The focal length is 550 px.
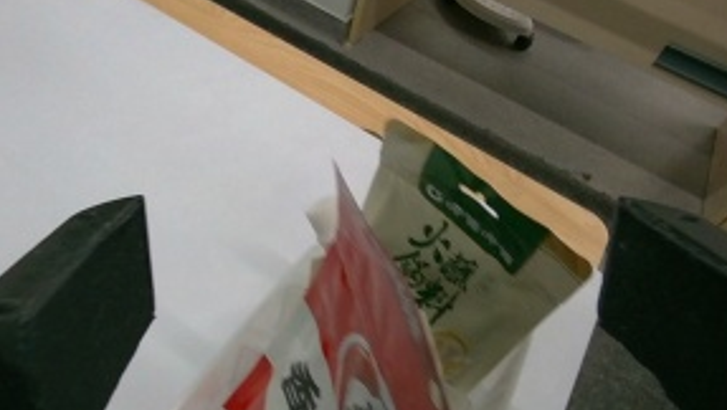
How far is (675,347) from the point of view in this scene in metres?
0.087

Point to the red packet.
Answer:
(363,403)

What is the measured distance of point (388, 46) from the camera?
1770 mm

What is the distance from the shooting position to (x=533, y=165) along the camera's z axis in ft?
5.037

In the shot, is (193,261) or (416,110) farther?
(416,110)

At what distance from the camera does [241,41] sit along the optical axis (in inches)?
24.59

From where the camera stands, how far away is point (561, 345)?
1.419 feet

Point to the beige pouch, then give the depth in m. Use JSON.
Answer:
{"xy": [452, 251], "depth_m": 0.324}

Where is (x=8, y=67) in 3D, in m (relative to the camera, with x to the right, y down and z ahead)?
(-0.333, -0.129, 0.487)

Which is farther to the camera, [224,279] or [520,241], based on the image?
[224,279]

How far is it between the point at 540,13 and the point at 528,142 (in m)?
0.361

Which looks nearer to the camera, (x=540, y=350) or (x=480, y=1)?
(x=540, y=350)

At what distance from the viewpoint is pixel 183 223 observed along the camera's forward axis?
42.0 centimetres

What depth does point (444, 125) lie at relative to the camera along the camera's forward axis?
1.566 m

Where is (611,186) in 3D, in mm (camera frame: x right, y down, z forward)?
(682, -54, 1558)

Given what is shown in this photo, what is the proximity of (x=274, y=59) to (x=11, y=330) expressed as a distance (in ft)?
1.929

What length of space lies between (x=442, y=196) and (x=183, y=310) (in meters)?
0.195

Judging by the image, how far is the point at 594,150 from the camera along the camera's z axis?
64.71 inches
